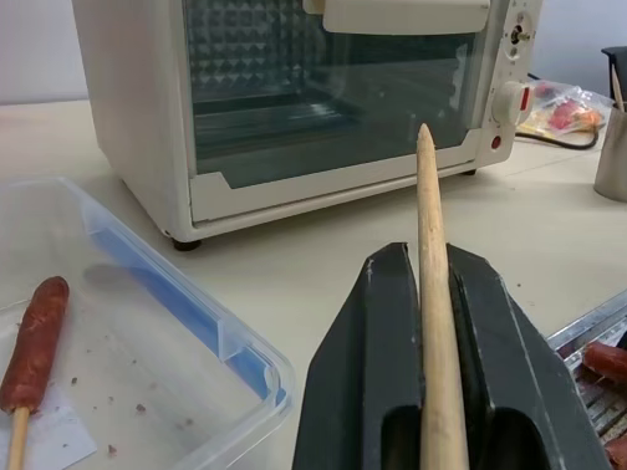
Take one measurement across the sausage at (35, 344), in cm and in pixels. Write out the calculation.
Physical size ≈ 1.8 cm
Edges: (17, 339), (55, 351)
Size in the image = sqrt((55 - 17)^2 + (351 - 339)^2) = 40 px
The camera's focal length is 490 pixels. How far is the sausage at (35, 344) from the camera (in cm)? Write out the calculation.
Depth = focal length * physical size / size in the image = 490 * 1.8 / 40 = 22.1 cm
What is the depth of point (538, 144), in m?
0.62
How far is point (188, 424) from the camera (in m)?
0.21
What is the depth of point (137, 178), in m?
0.35
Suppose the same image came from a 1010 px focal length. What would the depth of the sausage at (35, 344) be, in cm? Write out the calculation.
Depth = focal length * physical size / size in the image = 1010 * 1.8 / 40 = 45.5 cm
